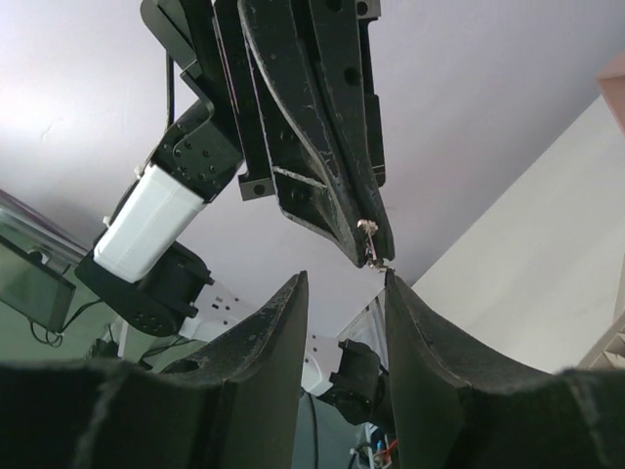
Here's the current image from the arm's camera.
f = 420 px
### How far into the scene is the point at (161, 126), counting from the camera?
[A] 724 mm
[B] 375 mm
[A] 724 mm

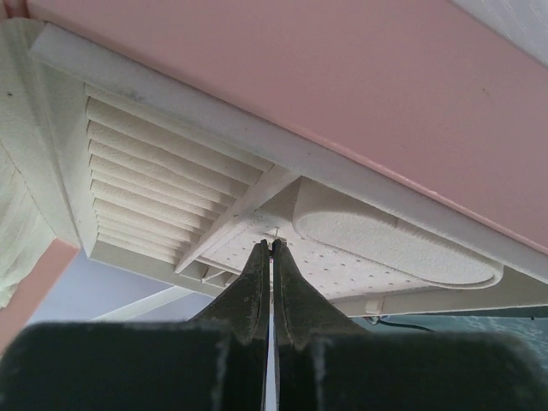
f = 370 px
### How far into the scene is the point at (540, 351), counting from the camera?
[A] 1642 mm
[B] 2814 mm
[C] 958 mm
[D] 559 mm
[D] 559 mm

